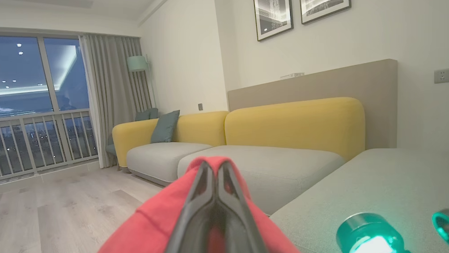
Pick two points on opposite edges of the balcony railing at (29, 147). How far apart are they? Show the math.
Real span ≈ 87.7 cm
Edge pixels: (23, 115), (35, 173)
Apparent span = sqrt((35 - 23)^2 + (173 - 115)^2) = 59 px
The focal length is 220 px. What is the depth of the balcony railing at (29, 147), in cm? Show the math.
Depth = focal length * real span / apparent span = 220 * 87.7 / 59 = 327.0 cm
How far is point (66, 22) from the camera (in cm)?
326.7
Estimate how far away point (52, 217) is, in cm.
185.4
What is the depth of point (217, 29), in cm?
259.1
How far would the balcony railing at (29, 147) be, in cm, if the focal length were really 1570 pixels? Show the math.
Depth = focal length * real span / apparent span = 1570 * 87.7 / 59 = 2333.7 cm
